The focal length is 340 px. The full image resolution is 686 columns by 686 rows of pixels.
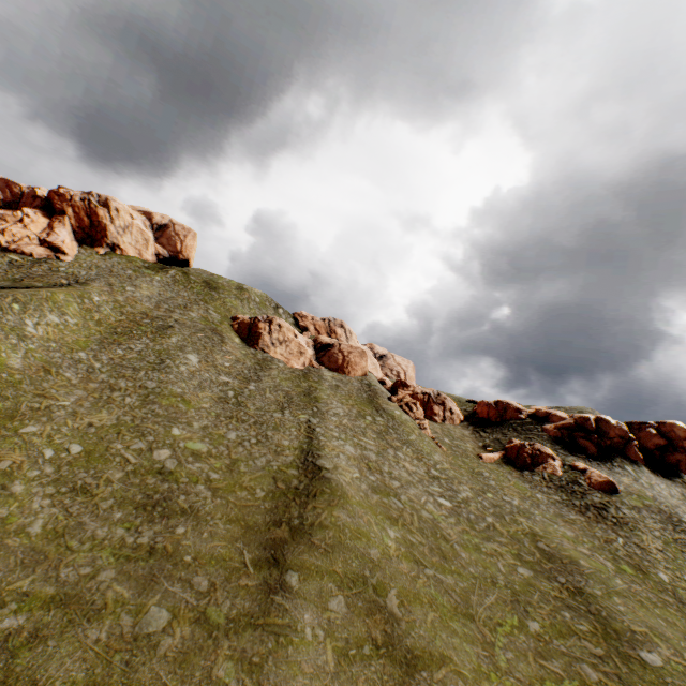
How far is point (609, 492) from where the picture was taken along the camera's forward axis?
37469 mm

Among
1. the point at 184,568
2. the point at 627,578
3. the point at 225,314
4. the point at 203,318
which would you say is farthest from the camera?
the point at 225,314

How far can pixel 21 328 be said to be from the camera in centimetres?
3206

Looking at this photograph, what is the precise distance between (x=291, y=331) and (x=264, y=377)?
1663 cm

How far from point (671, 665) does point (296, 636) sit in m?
21.2

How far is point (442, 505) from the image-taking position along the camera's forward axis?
103 feet

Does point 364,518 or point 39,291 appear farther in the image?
point 39,291

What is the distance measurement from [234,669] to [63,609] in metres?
8.20

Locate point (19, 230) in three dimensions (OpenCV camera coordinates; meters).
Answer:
(-51.61, -17.89, 54.78)

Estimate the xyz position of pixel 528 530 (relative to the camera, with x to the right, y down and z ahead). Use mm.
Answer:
(16571, 16666, 30562)

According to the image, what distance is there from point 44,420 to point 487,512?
124ft

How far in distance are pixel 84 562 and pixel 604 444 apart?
185 feet

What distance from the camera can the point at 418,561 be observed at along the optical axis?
23.1 m

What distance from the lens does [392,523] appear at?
85.0 feet

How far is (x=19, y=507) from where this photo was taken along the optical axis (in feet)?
63.7

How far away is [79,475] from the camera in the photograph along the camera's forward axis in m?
22.8

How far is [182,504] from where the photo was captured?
22734 millimetres

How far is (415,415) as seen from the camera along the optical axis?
49.2 metres

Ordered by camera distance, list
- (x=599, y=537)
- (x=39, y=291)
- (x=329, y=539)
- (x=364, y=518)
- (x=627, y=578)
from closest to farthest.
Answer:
(x=329, y=539)
(x=364, y=518)
(x=627, y=578)
(x=599, y=537)
(x=39, y=291)

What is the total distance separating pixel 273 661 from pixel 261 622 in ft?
5.91

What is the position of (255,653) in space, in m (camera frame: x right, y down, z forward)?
(-3.81, 13.52, 14.95)

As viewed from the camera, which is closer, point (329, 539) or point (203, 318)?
point (329, 539)
